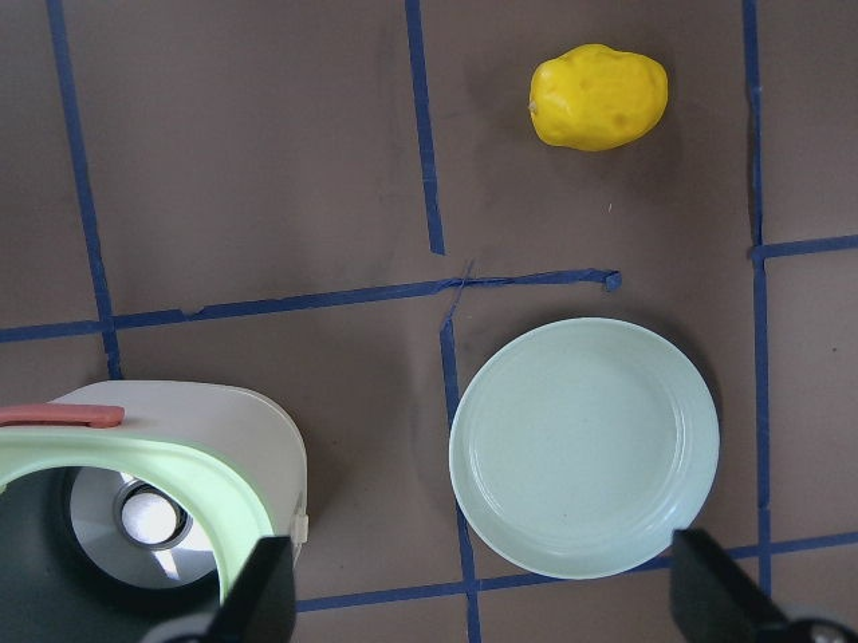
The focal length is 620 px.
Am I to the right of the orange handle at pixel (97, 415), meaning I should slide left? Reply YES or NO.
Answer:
YES
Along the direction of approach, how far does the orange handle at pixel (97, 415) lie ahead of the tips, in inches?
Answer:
roughly 6.2 inches
